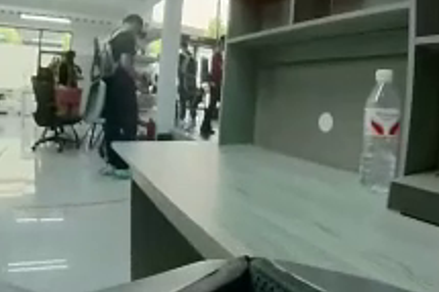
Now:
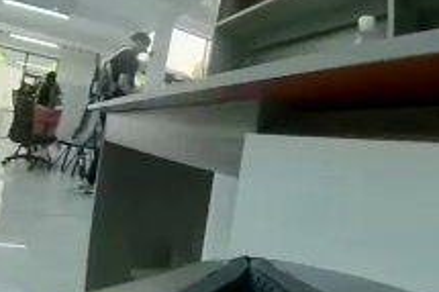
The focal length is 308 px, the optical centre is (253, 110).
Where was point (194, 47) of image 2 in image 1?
[210, 4]
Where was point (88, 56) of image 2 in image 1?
[101, 25]
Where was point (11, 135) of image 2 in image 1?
[36, 118]
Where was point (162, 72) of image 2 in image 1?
[177, 35]
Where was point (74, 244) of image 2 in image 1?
[114, 234]
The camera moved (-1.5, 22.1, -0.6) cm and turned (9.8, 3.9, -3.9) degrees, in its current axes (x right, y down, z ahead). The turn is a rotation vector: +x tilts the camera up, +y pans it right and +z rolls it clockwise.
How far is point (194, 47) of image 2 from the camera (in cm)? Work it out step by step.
Same point in image 1: (210, 4)
Lens distortion: small
Corrected for the turn = (210, 4) rotated by (-9.8, -3.9, 3.9) degrees = (196, 56)
Shift in y = 56 - 47 = 9 px, too small to triangulate
Depth by eye ≈ 431.1 cm
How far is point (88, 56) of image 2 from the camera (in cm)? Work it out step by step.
Same point in image 1: (101, 25)
Lens distortion: too large to triangulate
Depth by eye ≈ 448.6 cm
